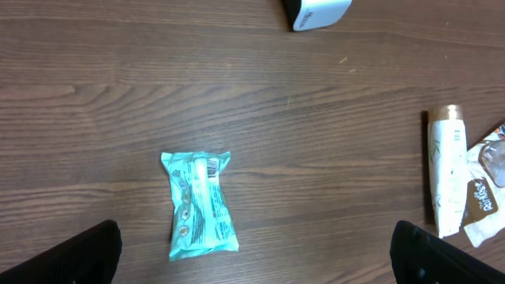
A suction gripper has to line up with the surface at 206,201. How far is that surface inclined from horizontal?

Roughly 1°.

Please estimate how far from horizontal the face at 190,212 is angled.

Roughly 27°.

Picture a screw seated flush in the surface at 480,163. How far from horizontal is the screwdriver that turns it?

Roughly 79°.

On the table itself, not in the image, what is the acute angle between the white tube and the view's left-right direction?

Roughly 84°.

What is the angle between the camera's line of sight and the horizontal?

Roughly 73°.

